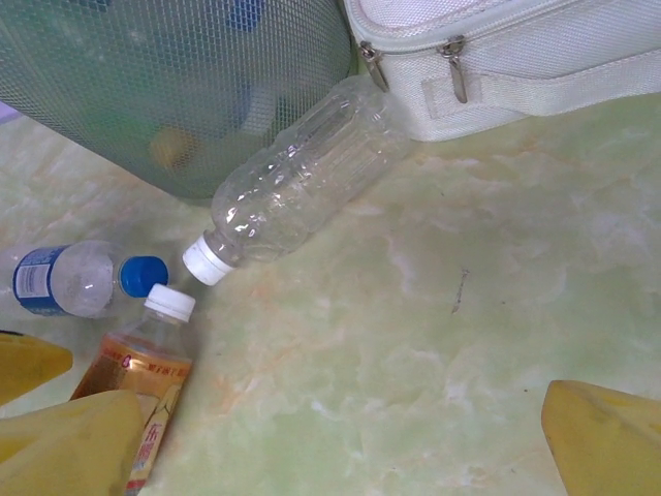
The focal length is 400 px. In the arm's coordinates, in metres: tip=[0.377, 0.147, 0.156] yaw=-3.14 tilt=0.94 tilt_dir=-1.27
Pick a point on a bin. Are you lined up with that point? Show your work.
Bin: pixel (177, 93)
Where the gripper would land if lowered vertically: (444, 424)
Error right in the picture ≈ -0.100 m
Error up in the picture ≈ 0.163 m
Picture right, in the arm's axes = (cos(yaw), sin(yaw)) = (cos(-3.14), sin(-3.14)) = (-1.000, -0.002)
Picture up, in the arm's axes = (-sin(yaw), cos(yaw)) = (0.002, -1.000)
Move = error right × picture right + error up × picture up = -0.100 × (-1.000, -0.002) + 0.163 × (0.002, -1.000) = (0.100, -0.163) m
New position = tip + move = (0.377, 0.147) + (0.100, -0.163) = (0.477, -0.016) m
Distance to move = √(0.100² + (-0.163)²) = 0.191 m
Lined up (within 0.02 m)? 0.191 ≥ 0.02, so no
